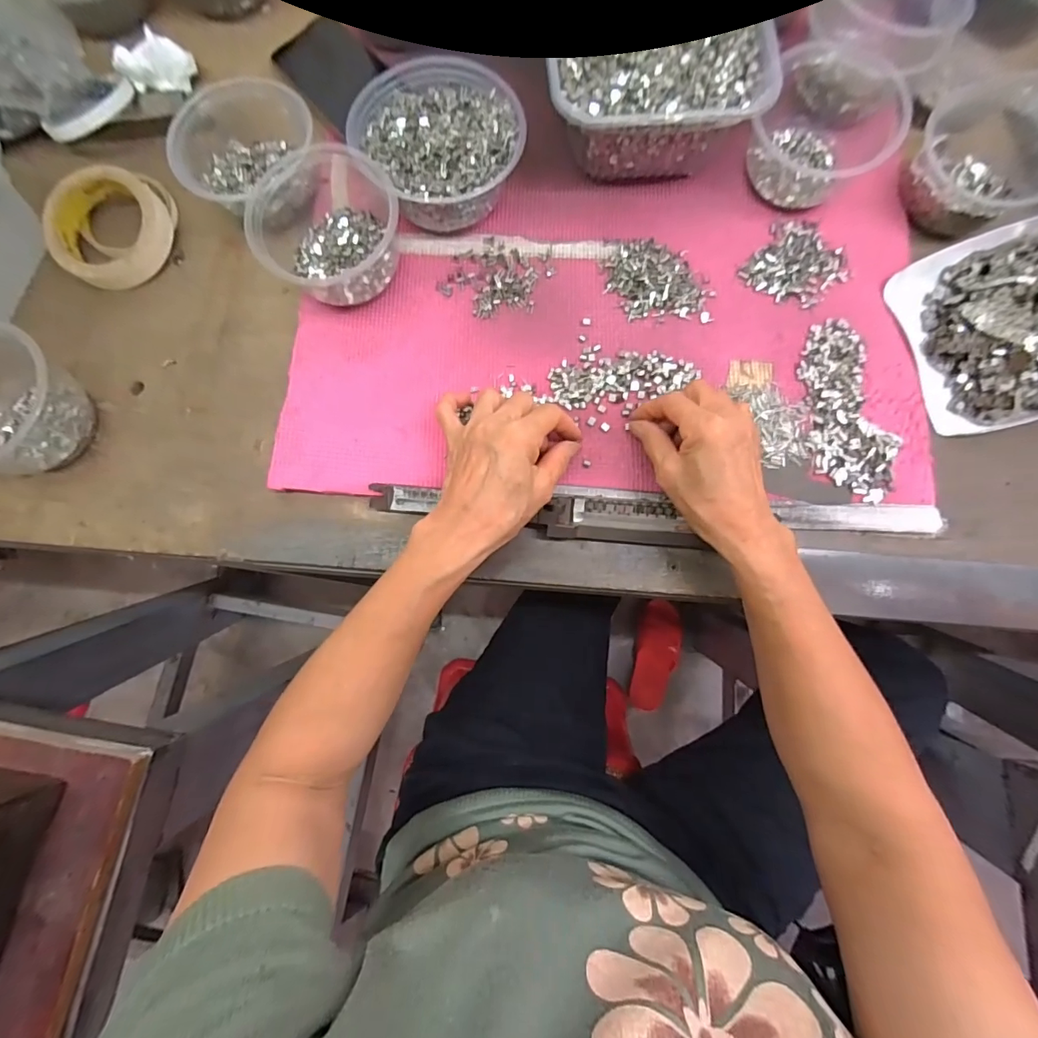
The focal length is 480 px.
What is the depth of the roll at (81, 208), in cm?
42.0
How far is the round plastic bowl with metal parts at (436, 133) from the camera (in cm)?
40.3
